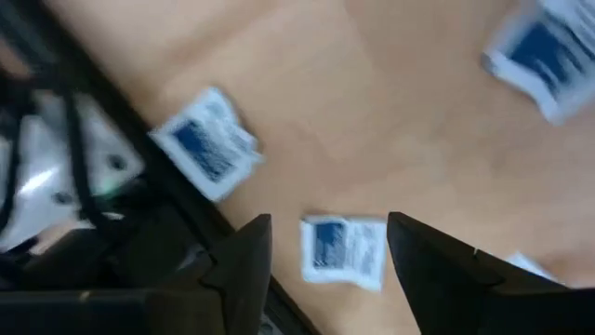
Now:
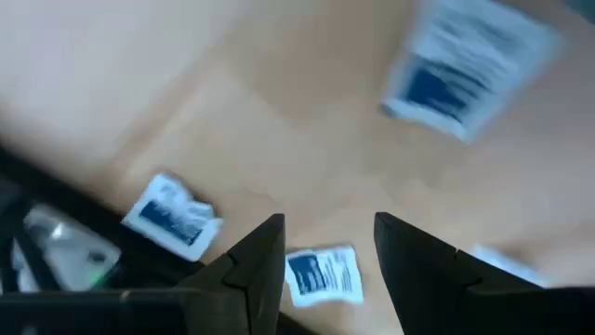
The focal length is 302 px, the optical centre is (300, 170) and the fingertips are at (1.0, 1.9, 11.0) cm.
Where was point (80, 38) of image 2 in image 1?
out of view
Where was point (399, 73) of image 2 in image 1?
[513, 23]
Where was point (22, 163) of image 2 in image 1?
[70, 38]
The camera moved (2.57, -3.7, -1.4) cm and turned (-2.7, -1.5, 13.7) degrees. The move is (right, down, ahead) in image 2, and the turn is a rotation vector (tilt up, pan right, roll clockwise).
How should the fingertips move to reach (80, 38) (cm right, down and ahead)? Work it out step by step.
Match in image 1: out of view, so can't triangulate
Estimated depth: about 11.9 cm
Right of the camera: about -8.8 cm
Down from the camera: about -5.3 cm
Offset = (right, down, depth) - fingertips = (-8.8, -5.3, 11.9) - (1.0, 1.9, 11.0) = (-9.8, -7.2, 0.9) cm
Between the fingers? no
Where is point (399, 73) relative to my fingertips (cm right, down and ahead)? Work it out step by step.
Match in image 1: (513, 23)
Lens distortion: small
Without the rotation = (513, 23) rotated by (2.7, 1.5, -13.7) degrees = (486, -48)
Parallax in y = -48 - 73 = -121 px
Pixels from centre = -48 - 170 = -218 px
Depth = (focal length * move down - pixels from centre * move ahead) / parallax = (302 * (-3.7) - (-218) * (-1.4)) / (-121) = (-1117.4 - 305.2) / (-121) = -1422.6 / (-121) = 11.8 cm
Right of the camera = (x - centre x) * depth / focal length = (399 - 300) * 11.8 / 302 = 3.9 cm
Down from the camera = (y - centre y) * depth / focal length = (73 - 170) * 11.8 / 302 = -3.8 cm
Offset = (right, down, depth) - fingertips = (3.9, -3.8, 11.8) - (1.0, 1.9, 11.0) = (2.9, -5.7, 0.8) cm
Between the fingers? no
